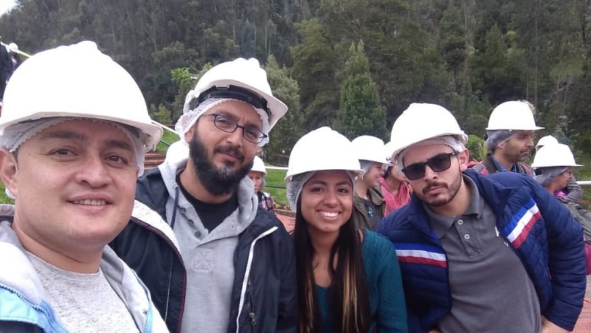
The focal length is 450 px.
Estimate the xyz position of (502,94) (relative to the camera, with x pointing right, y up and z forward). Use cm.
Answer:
(1525, 532, 3331)

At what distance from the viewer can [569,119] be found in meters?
26.9

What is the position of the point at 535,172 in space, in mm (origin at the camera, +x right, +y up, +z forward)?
(2481, -63, 4682)

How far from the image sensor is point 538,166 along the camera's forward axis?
166 inches

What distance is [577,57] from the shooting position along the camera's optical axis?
29636 millimetres

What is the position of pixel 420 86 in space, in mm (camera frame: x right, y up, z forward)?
(8264, 5271, 29984)

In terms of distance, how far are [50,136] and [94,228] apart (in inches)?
10.2

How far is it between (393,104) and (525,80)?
968cm

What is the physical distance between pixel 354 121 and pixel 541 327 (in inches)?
852

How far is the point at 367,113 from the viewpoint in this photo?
23963 millimetres

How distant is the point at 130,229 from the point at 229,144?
59 centimetres

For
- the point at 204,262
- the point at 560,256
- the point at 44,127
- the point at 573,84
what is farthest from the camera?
the point at 573,84

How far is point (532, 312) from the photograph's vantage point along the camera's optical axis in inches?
88.4

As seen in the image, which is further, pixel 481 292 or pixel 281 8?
pixel 281 8

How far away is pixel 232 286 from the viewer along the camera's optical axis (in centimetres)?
193

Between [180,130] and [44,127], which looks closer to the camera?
[44,127]

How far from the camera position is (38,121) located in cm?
117

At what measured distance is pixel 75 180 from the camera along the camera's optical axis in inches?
46.2

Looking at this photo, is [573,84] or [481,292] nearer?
[481,292]

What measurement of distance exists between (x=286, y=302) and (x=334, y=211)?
0.53 m

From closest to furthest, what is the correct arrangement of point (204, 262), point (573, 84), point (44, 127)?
point (44, 127), point (204, 262), point (573, 84)

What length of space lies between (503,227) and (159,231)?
5.35ft

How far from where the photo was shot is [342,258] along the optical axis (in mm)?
2300
